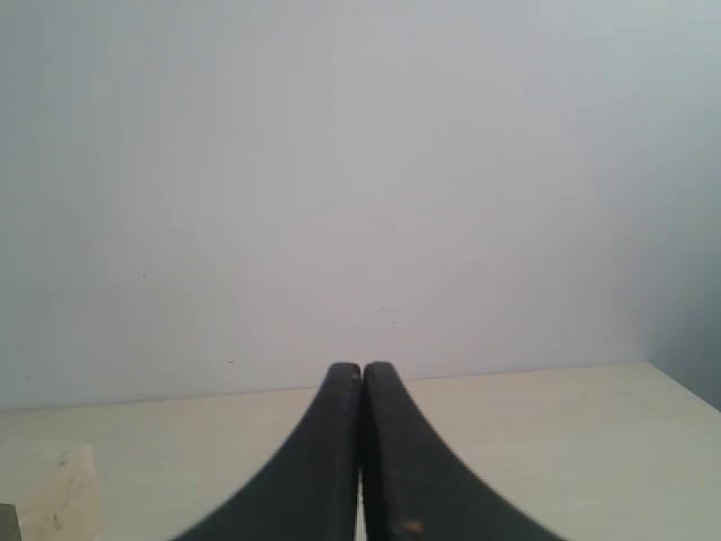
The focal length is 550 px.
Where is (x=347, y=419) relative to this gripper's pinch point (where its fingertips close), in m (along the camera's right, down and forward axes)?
(-0.001, -0.004, -0.029)

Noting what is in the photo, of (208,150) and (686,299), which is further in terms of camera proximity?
(686,299)

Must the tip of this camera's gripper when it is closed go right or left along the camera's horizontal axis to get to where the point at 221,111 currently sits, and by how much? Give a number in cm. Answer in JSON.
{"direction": "left", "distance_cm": 14.6}

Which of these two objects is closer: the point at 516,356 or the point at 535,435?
the point at 535,435

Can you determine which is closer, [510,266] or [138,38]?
[138,38]

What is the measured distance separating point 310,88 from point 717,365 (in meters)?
0.645

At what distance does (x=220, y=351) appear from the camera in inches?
27.04

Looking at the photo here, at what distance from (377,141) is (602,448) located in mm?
393

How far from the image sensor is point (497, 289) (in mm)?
688

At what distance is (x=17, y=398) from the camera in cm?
68.2

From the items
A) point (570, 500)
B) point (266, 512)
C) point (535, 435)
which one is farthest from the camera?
point (535, 435)

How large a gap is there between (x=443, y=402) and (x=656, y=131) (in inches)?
15.69

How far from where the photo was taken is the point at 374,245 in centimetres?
65.8

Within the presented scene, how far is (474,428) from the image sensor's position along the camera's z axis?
0.600 m

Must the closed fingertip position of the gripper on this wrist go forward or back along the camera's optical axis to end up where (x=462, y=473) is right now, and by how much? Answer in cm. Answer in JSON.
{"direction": "back", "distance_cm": 4.4}

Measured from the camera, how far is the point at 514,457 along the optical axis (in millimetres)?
549

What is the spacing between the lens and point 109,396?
69.3 centimetres

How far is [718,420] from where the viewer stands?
1.983 feet

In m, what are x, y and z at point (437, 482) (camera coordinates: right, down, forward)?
(0.010, 0.031, 0.074)

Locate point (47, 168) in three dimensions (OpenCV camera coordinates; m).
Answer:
(-0.333, -0.085, 0.600)

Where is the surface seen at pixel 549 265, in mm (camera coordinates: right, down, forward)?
(233, 21, 684)

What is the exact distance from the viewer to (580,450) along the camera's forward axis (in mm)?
559

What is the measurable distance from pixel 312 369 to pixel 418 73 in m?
0.377

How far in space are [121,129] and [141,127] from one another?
21 mm

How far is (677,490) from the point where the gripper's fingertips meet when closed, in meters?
0.504

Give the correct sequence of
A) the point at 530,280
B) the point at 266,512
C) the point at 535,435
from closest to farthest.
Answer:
the point at 266,512, the point at 535,435, the point at 530,280

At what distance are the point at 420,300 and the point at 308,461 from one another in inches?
24.16
